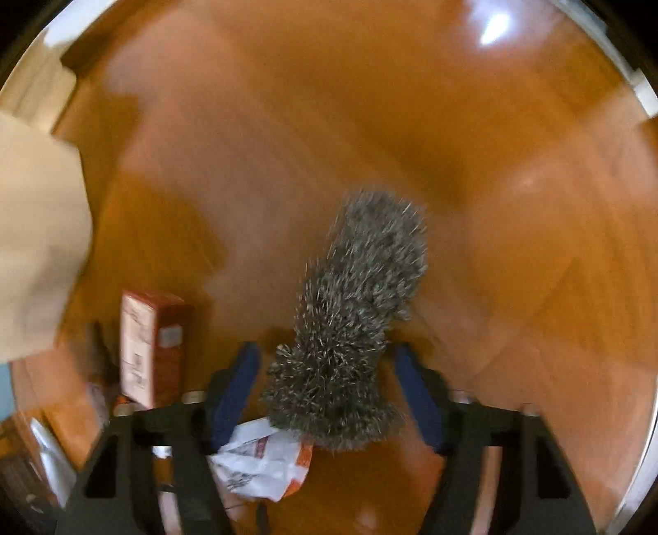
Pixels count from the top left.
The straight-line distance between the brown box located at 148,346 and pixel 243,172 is 12 centimeters.
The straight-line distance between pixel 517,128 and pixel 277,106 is 18 centimeters.
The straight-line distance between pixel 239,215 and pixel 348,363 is 10 centimeters.
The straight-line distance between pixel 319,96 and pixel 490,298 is 17 centimeters.
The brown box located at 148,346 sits 11 centimeters from the camera.
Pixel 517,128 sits 13 centimeters from the camera.
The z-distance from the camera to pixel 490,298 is 13 centimeters.
